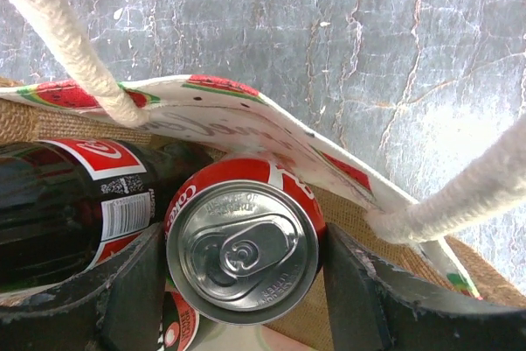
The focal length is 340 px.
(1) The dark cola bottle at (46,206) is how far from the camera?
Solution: About 10.5 centimeters from the camera.
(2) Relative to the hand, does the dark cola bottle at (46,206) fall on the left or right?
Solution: Left, I think.
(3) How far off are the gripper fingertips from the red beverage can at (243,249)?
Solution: Approximately 3.0 centimeters.
